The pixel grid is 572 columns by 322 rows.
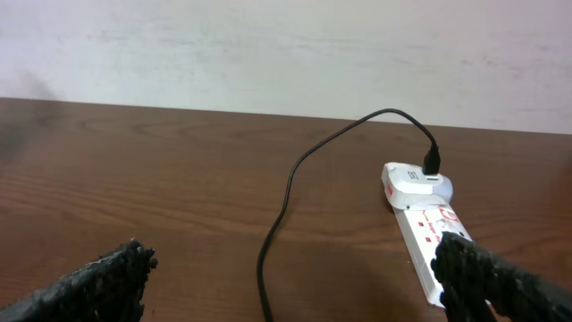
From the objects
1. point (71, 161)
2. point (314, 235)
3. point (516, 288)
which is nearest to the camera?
point (516, 288)

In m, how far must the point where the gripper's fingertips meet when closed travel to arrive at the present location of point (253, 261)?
0.213

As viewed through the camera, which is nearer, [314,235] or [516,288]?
[516,288]

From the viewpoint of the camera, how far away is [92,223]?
1.098 feet

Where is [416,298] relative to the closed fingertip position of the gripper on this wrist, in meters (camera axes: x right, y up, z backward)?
(0.122, -0.092, -0.168)

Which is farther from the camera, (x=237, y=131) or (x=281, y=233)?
(x=237, y=131)

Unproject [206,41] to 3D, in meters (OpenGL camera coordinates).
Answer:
(-0.147, 0.224, -0.549)

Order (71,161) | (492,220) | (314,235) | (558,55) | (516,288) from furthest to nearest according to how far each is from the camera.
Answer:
(558,55), (71,161), (492,220), (314,235), (516,288)

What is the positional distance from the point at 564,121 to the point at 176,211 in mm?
740

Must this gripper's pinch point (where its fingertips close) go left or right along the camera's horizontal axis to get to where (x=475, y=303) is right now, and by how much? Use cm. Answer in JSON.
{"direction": "right", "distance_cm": 5.3}

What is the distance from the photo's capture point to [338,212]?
361 millimetres

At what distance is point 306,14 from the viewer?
519 mm

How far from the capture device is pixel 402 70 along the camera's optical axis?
55.5cm

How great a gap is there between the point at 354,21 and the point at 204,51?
0.286m

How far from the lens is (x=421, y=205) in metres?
0.324

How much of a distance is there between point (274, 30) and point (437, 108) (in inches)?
14.16

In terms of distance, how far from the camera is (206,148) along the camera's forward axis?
1.595 feet

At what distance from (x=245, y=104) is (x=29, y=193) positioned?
1.253 feet

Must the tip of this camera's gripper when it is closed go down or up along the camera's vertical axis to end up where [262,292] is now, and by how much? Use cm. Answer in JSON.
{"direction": "down", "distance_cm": 8.6}

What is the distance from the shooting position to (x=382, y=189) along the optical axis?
0.402m

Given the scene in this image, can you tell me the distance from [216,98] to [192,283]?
0.420 metres

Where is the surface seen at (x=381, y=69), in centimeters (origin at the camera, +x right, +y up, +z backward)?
(18.9, 17.4, -55.7)

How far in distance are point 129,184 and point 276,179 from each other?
0.204 meters

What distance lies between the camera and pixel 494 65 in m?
0.535

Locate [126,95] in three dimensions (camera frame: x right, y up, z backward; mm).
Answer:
(-338, 139, -620)

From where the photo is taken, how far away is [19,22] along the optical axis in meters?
0.562

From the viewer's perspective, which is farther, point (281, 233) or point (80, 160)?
point (80, 160)
